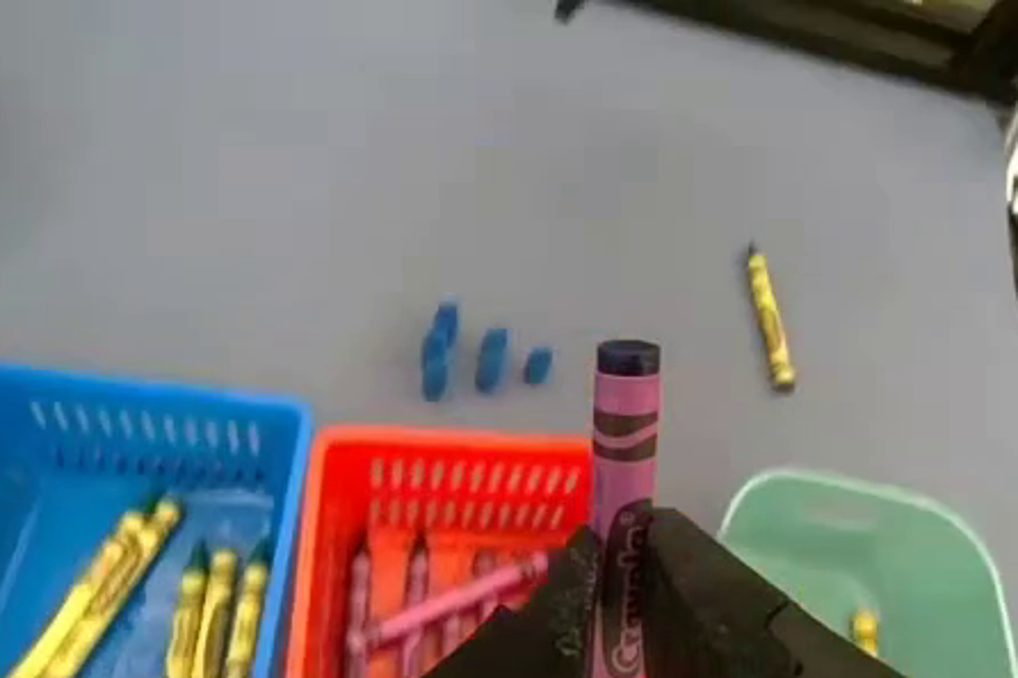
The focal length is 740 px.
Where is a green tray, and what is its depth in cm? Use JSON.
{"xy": [854, 544], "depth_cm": 29.4}
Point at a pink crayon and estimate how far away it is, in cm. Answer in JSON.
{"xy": [514, 574], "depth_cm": 27.8}
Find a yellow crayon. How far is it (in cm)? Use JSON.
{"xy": [772, 329], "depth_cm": 36.9}
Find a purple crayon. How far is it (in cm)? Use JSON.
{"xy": [626, 384], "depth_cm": 9.1}
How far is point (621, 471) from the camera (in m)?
0.094
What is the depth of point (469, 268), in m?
0.359
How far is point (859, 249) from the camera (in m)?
0.421
